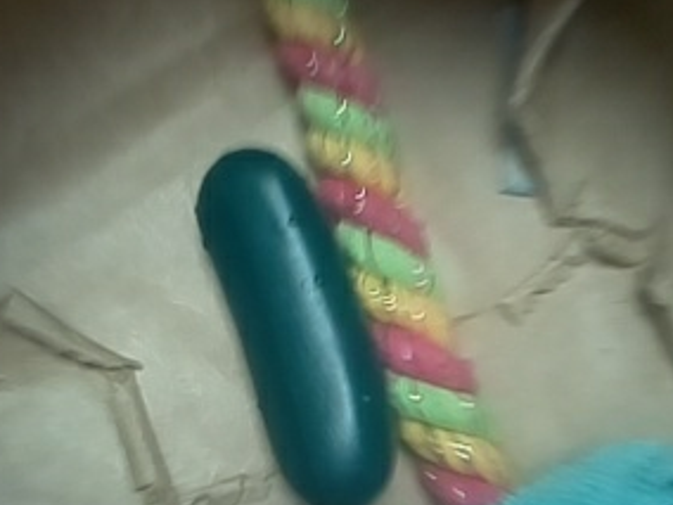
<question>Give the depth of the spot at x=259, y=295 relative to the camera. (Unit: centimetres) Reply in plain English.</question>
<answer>About 15.4 cm.</answer>
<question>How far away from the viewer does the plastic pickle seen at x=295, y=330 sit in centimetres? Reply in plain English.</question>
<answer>About 15.2 cm from the camera.</answer>
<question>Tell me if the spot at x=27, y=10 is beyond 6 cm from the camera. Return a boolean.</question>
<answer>true</answer>
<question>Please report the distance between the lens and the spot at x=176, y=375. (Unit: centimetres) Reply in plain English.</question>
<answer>I'd estimate 15.8 cm.</answer>
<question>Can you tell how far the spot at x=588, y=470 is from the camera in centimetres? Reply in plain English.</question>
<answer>15.1 cm, roughly.</answer>
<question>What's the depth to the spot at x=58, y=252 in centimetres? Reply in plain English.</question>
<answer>That's 15.9 cm.</answer>
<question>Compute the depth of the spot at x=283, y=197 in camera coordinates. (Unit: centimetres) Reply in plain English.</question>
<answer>It's about 15.7 cm away.</answer>
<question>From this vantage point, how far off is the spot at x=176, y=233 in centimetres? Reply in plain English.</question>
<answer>Looks like 16.5 cm.</answer>
